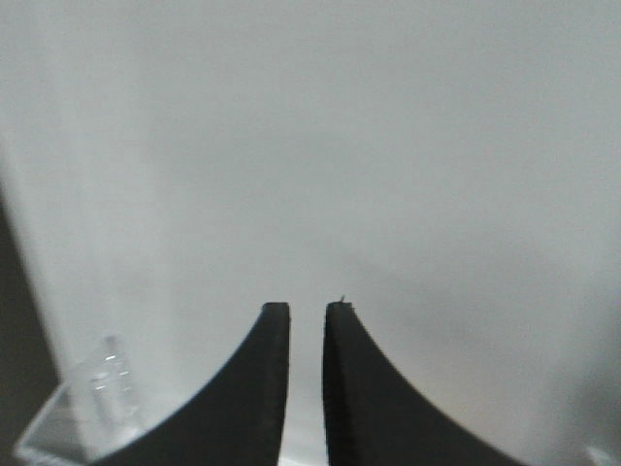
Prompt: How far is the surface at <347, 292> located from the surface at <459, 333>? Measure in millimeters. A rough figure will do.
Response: Close to 52 mm.

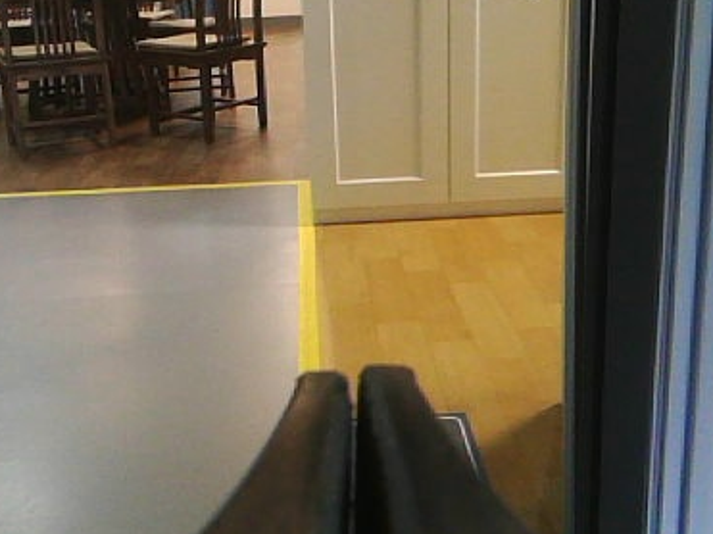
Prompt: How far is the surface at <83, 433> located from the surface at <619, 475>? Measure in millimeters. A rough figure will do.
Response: Close to 1632 mm.

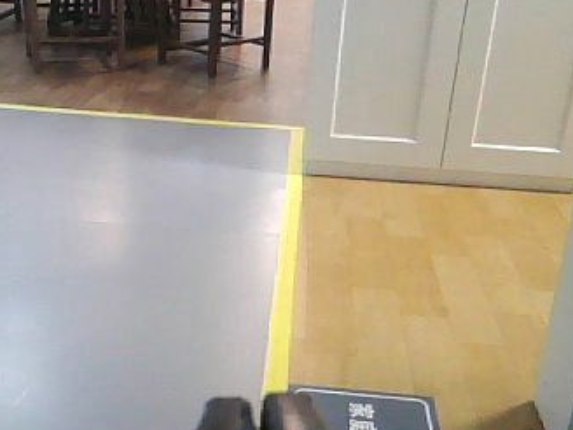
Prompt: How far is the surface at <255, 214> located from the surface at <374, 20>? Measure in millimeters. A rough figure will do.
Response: Close to 764 mm.

